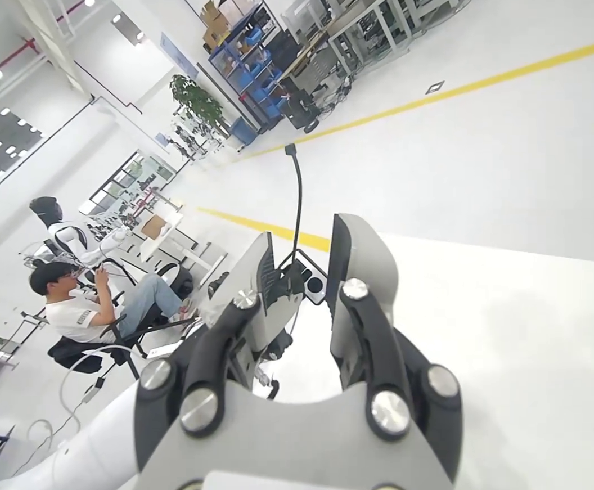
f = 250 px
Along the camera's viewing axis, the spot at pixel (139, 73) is 5.61 m out.
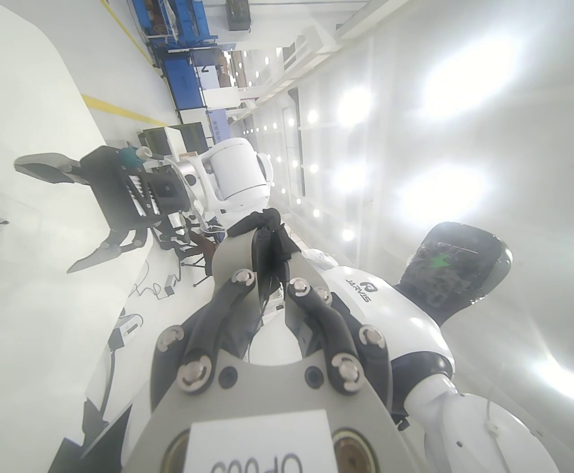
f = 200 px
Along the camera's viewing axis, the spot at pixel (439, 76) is 3.25 m out.
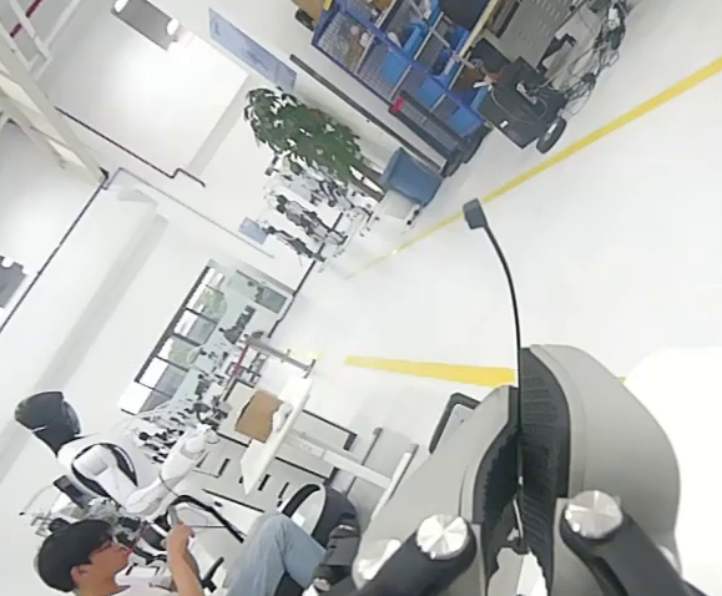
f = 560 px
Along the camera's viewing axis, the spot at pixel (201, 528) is 2.73 m out.
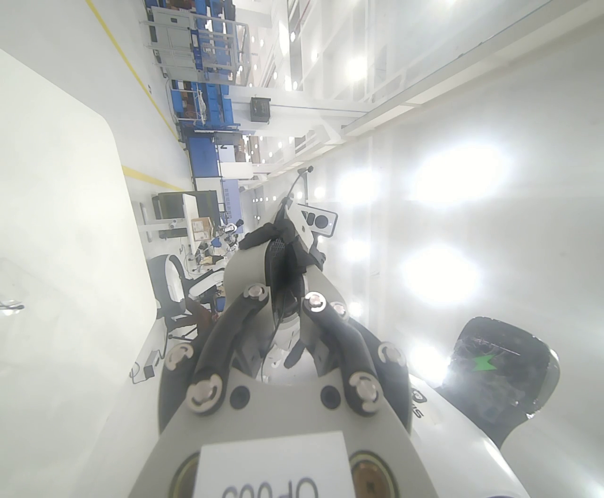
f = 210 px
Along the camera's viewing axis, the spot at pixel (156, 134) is 3.66 m out.
